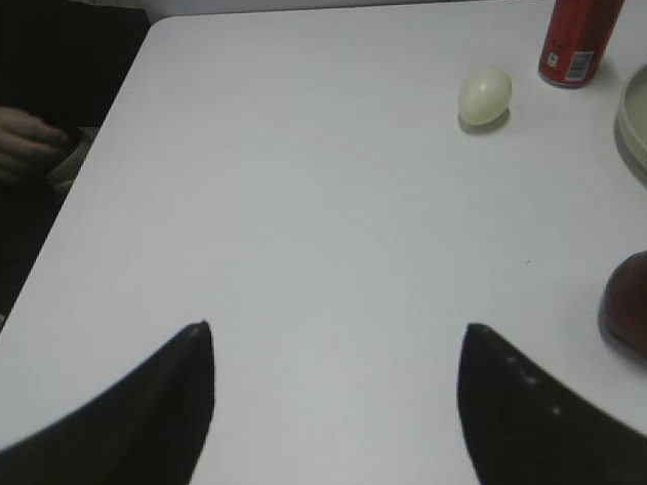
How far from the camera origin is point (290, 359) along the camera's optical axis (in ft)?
1.115

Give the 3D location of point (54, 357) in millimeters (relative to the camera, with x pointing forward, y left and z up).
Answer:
(361, 189, -81)

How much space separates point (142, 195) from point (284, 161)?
0.127 metres

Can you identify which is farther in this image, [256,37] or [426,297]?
[256,37]

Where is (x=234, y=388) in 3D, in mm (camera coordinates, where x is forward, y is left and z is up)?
(334, 58, -95)

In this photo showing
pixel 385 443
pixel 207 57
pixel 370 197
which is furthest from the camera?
pixel 207 57

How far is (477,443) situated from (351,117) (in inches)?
15.26

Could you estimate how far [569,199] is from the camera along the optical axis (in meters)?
0.384

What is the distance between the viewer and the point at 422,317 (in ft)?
1.129

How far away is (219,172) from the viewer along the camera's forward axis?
1.456ft

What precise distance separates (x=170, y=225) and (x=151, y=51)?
25.9 centimetres

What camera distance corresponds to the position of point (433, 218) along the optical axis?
0.389 meters

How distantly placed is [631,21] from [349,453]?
0.484m

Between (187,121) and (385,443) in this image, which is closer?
(385,443)

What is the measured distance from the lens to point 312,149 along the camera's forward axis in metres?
0.447

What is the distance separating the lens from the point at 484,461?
106 millimetres

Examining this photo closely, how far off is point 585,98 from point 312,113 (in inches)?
9.55

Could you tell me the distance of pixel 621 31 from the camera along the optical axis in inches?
19.10

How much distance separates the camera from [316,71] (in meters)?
0.509

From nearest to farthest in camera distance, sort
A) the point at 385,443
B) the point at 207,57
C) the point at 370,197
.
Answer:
the point at 385,443, the point at 370,197, the point at 207,57

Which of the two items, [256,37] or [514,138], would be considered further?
[256,37]

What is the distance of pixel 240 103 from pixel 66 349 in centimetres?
26.9

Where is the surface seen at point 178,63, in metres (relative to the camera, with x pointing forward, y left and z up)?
(0.547, 0.158, 0.196)
